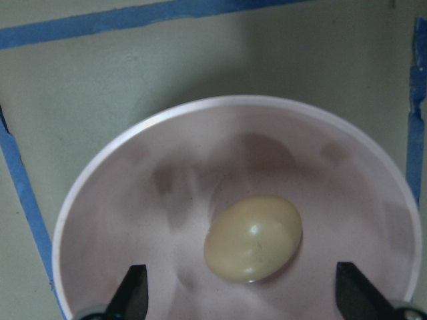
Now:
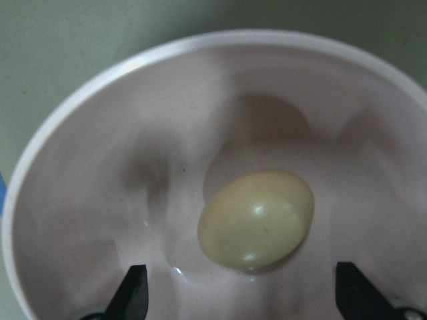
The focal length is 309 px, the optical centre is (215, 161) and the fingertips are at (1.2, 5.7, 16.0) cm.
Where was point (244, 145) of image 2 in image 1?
[241, 175]
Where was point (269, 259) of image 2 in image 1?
[265, 271]
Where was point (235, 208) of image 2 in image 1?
[235, 229]
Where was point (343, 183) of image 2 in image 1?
[326, 205]
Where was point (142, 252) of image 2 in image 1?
[157, 270]
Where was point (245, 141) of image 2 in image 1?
[242, 171]
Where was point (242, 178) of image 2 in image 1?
[240, 203]
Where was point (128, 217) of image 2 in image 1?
[144, 239]
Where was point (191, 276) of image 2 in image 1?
[200, 293]
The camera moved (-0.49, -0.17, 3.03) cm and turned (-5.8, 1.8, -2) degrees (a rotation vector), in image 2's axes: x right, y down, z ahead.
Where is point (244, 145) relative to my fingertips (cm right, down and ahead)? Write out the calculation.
Same point in image 1: (241, 175)
Lens distortion: small
Corrected for the turn = (241, 175) rotated by (5.8, -1.8, 2) degrees = (231, 144)
Disparity in x = 231 − 244 = -13 px
Pixels from centre = 231 − 215 = 16 px
Depth = (focal length × move right − pixels from centre × move ahead) / disparity = (309 × (-0.49) − 16 × 3.03) / (-13) = (-151.41 − 48.48) / (-13) = -199.89 / (-13) = 15.4 cm
Right of the camera = (x − centre x) × depth / focal length = (244 − 215) × 15.4 / 309 = 1.4 cm
Down from the camera = (y − centre y) × depth / focal length = (145 − 161) × 15.4 / 309 = -0.8 cm
From the fingertips = (right, down, depth) − fingertips = (1.4, -0.8, 15.4) − (1.2, 5.7, 16.0) = (0.2, -6.5, -0.6) cm
Would closing now pinch that exact spot? no
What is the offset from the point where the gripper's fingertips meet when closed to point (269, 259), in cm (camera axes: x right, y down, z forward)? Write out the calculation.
Same point in image 1: (265, 271)
Lens distortion: small
Corrected for the turn = (265, 271) rotated by (5.8, -1.8, 2) degrees = (251, 238)
Disparity in y = 238 − 259 = -21 px
Pixels from centre = 238 − 161 = 77 px
Depth = (focal length × move down − pixels from centre × move ahead) / disparity = (309 × (-0.17) − 77 × 3.03) / (-21) = (-52.53 − 233.31) / (-21) = -285.84 / (-21) = 13.6 cm
Right of the camera = (x − centre x) × depth / focal length = (269 − 215) × 13.6 / 309 = 2.4 cm
Down from the camera = (y − centre y) × depth / focal length = (259 − 161) × 13.6 / 309 = 4.3 cm
From the fingertips = (right, down, depth) − fingertips = (2.4, 4.3, 13.6) − (1.2, 5.7, 16.0) = (1.2, -1.4, -2.4) cm
Would closing now pinch that exact spot? maybe
